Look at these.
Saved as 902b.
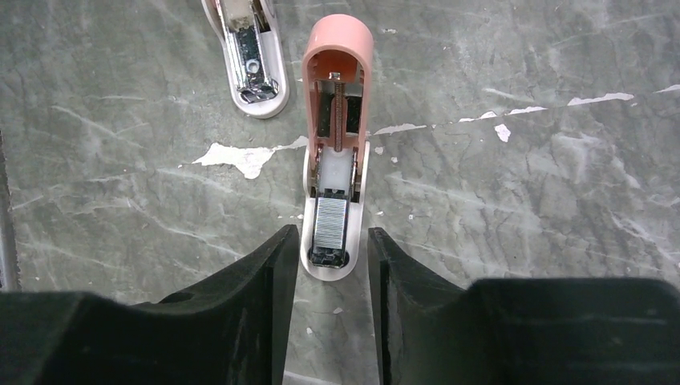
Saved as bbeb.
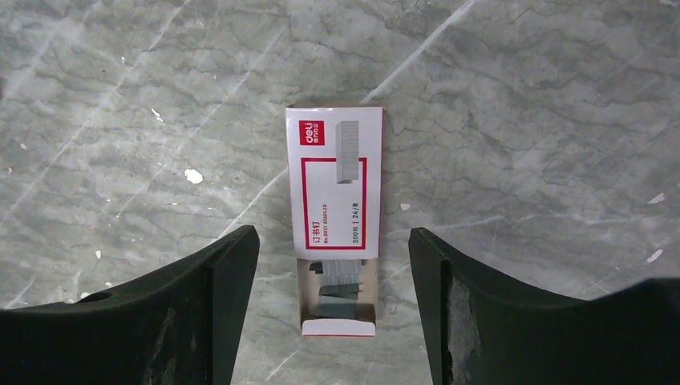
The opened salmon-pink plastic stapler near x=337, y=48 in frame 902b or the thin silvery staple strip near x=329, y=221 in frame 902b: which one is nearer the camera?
The opened salmon-pink plastic stapler.

